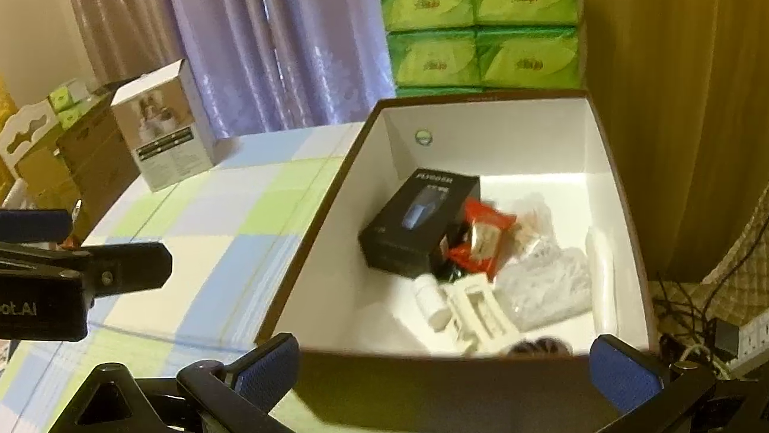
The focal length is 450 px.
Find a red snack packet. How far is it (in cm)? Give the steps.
Position in the image: (477, 252)
Edges: (467, 270), (491, 208)
Span in pixels = sqrt((491 - 467)^2 + (270 - 208)^2) = 66 px
Real span: about 6.8 cm
Depth = focal length * real span / span in pixels = 450 * 6.8 / 66 = 46.4 cm
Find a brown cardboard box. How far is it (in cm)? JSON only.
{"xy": [85, 162], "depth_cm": 103.6}
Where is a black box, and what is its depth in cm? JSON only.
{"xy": [408, 239], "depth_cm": 42.6}
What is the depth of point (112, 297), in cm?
48.4
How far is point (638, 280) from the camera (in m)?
0.269
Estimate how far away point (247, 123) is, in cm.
164.9
